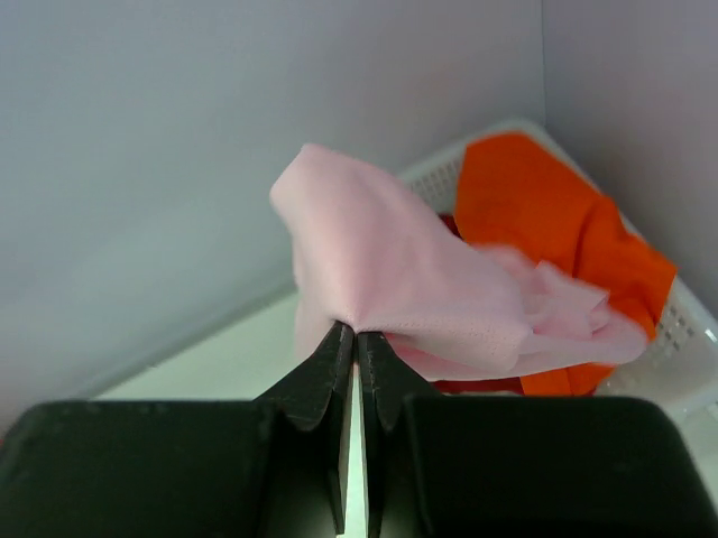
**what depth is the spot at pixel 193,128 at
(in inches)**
17.2 in

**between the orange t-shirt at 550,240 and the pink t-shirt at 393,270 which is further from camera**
The orange t-shirt

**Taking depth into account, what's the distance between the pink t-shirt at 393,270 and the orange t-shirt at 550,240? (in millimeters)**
311 mm

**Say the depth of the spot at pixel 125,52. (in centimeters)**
36.6 cm

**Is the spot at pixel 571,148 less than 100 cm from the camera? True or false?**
True

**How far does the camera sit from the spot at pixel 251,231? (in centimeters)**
57.1 cm

